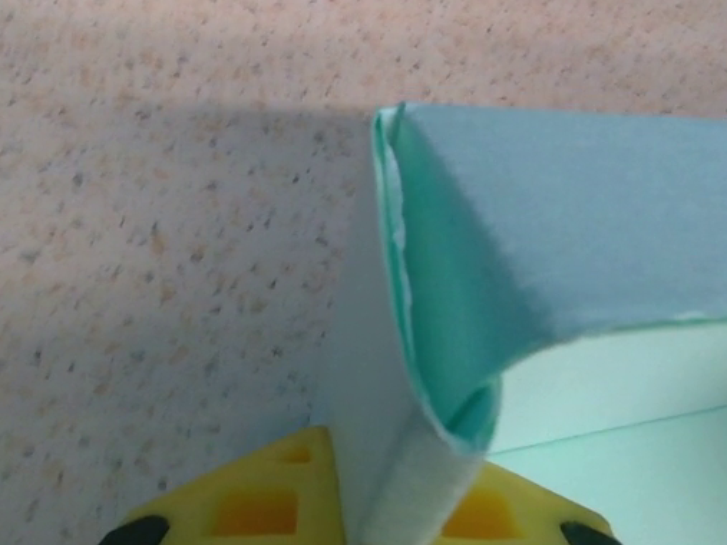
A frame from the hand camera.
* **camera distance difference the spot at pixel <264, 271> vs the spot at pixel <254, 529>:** 8.2 cm.
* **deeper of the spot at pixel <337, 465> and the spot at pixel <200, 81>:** The spot at pixel <200, 81>.
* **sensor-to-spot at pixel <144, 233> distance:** 15.1 cm.
